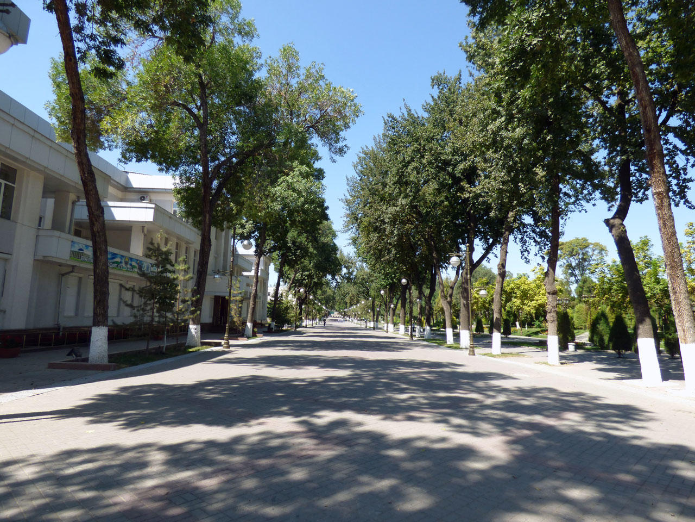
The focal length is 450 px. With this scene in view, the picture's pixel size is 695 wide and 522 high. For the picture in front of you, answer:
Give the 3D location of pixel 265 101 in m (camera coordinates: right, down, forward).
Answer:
(-4.17, -8.10, 22.70)

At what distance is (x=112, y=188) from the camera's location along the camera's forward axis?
34125 mm

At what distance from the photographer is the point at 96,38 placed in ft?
42.4

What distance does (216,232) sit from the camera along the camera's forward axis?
1566 inches

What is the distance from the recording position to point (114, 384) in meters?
10.3

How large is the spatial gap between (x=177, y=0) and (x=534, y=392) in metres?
14.4

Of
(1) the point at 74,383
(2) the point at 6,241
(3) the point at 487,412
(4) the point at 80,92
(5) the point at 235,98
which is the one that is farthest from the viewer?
(5) the point at 235,98

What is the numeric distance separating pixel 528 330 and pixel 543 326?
44.3 feet

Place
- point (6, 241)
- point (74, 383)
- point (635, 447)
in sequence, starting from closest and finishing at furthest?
point (635, 447) → point (74, 383) → point (6, 241)

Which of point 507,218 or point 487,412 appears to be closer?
point 487,412

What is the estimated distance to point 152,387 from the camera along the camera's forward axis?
1000 centimetres

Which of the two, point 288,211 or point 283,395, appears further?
point 288,211

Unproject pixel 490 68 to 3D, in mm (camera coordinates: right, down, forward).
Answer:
(5654, -7606, 17594)

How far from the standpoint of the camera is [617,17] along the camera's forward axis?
35.4 feet

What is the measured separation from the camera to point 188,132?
22.6 metres

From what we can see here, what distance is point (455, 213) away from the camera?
27.8 meters

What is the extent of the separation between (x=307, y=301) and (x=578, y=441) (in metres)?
62.6

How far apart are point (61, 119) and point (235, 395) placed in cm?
1676

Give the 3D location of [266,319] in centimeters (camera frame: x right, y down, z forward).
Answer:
(-1181, 857, 6475)

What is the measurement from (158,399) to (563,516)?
721 centimetres

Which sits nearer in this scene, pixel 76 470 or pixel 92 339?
pixel 76 470

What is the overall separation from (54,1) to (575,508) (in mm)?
15701

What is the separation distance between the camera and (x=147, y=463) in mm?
4855
